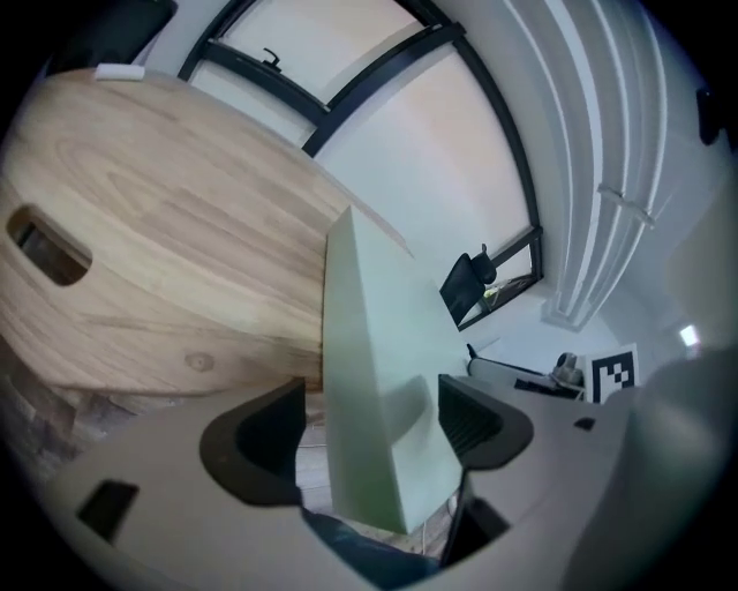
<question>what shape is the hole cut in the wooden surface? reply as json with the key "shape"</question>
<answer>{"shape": "rounded rectangle"}</answer>
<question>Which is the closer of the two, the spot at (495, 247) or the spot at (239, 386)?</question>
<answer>the spot at (239, 386)</answer>
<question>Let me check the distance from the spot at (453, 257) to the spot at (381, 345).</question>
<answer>149.1 centimeters</answer>
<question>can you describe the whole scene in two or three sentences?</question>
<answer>it's a wide fisheye view of a room, with a gripper's dark fingers on either side of a long pale object beside a wooden surface with a cutout in it. behind that there are dark-framed windows or glass panels and white pipes running along the wall or ceiling. a black and white square marker is visible off to the right.</answer>
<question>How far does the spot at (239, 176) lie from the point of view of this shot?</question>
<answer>17.5 centimeters</answer>
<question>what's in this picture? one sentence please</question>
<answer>a gripper with dark fingers is around a long, pale greenish-white block-like object next to a light wooden surface.</answer>
